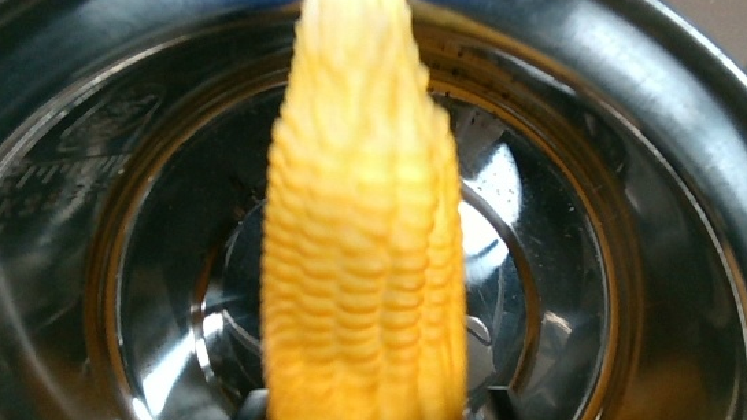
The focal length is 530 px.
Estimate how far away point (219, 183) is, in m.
0.19
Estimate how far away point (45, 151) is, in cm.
13.8
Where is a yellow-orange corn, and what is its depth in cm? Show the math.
Pixel: (365, 297)
Edge pixels: (263, 234), (461, 230)
Size in pixels = √((461 - 263)² + (234 - 230)²) = 198 px
True size ≈ 4.4 cm
Depth = focal length × true size / size in pixels = 530 × 4.4 / 198 = 11.8 cm
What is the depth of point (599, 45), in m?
0.11
